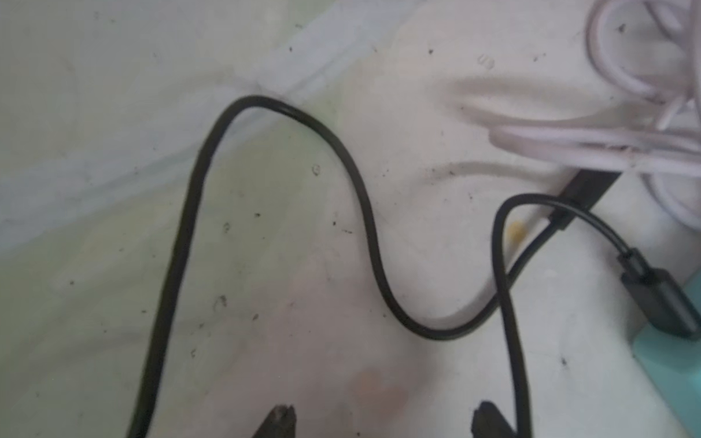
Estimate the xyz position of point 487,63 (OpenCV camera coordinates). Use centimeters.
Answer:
(4.1, -4.4, 11.2)

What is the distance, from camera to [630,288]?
104 millimetres

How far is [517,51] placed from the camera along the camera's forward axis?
11.2cm

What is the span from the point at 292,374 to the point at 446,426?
46 millimetres

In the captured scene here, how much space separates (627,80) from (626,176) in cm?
2.7

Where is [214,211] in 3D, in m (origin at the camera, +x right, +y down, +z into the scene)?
(-0.036, -0.002, 0.109)

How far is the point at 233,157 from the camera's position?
4.32 inches

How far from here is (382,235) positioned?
11.1cm

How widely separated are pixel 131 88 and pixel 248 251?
0.167 ft

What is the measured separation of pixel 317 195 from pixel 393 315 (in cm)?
3.8

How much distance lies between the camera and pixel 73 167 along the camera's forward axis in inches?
4.27

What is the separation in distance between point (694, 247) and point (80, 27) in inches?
7.42

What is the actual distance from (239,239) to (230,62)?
46 mm

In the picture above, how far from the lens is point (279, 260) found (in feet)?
0.360

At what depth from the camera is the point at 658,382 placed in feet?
0.351

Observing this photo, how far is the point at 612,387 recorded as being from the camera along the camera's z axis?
0.113 meters

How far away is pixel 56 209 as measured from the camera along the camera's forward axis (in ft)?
0.355

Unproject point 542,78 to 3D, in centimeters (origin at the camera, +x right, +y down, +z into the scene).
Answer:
(5.9, -4.0, 11.3)
